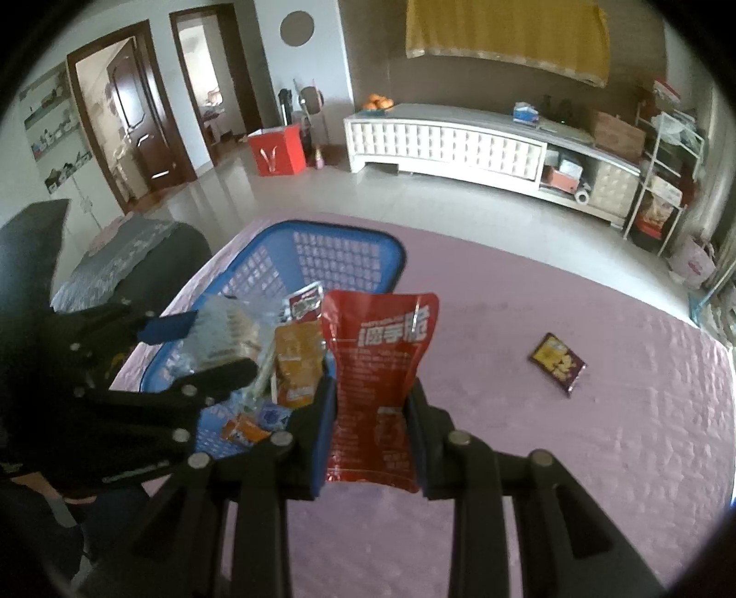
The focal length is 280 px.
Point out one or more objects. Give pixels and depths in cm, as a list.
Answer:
- basket [340,249]: 30.0 cm
- red snack pouch [376,363]: 11.3 cm
- small dark yellow snack pack [556,363]: 27.9 cm

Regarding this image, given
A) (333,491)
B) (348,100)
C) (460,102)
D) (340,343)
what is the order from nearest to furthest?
(340,343), (333,491), (460,102), (348,100)

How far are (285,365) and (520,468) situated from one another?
0.256m

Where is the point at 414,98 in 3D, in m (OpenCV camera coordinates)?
(0.293, -1.375, 1.404)

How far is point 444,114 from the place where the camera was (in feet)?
3.957

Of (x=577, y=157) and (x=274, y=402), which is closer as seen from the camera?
(x=274, y=402)

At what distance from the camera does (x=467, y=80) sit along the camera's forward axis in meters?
1.160

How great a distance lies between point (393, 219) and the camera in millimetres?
1287

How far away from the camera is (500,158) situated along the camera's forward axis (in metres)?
1.201

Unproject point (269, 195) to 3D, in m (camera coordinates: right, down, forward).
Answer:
(-0.653, -0.767, 1.648)

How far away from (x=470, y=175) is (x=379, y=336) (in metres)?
1.557

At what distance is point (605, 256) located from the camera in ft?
3.247

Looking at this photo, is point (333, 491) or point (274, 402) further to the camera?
point (274, 402)

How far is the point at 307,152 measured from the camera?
1.825 m

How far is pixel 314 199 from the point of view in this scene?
150.7 cm

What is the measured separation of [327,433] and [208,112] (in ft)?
16.676

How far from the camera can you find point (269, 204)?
156.7 centimetres

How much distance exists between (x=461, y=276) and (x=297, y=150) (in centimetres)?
180.1
